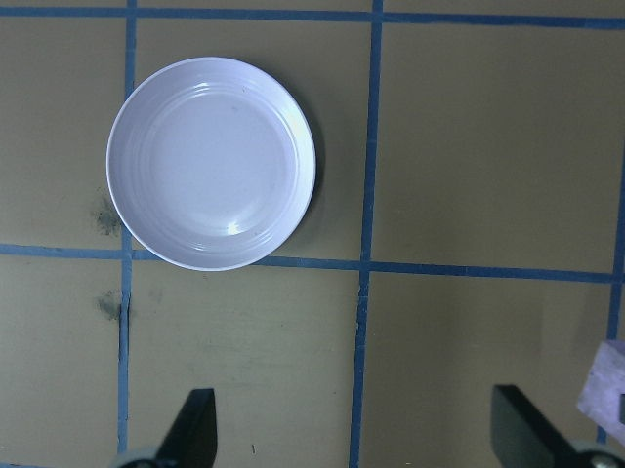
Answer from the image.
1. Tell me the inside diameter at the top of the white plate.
187 millimeters.
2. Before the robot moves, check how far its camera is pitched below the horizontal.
85 deg.
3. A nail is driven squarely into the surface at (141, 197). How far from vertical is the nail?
29 deg.
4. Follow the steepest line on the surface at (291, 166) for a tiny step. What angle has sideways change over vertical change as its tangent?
66 deg.
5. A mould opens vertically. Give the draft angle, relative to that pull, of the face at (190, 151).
86 deg.
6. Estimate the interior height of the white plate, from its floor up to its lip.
23 millimeters.
